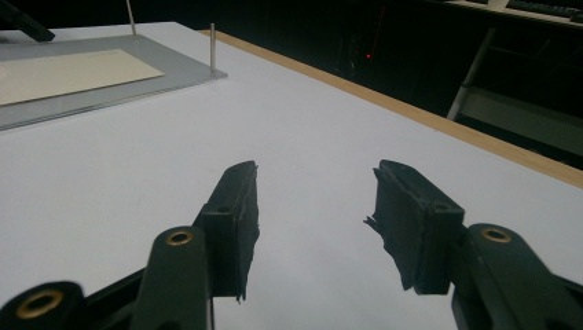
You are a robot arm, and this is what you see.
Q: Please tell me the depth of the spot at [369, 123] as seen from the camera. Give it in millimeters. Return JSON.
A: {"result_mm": 356}
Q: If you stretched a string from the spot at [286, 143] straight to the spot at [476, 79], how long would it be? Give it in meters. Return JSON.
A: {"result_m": 1.571}
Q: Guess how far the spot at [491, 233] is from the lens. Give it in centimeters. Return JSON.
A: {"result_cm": 6.5}
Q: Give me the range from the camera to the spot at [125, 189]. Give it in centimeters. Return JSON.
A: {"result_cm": 21.7}
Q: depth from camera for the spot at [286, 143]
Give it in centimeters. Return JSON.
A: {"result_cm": 29.8}
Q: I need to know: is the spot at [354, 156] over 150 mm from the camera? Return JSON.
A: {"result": true}
